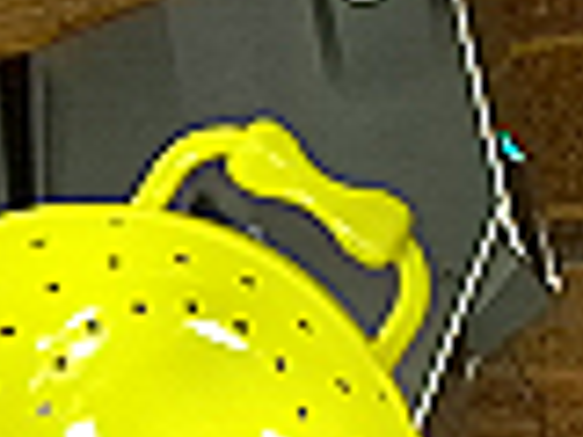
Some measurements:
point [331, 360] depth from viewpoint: 148 mm
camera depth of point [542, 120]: 636 mm
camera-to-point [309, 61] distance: 484 mm
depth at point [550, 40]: 632 mm
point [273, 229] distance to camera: 486 mm
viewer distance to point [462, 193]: 433 mm
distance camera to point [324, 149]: 475 mm
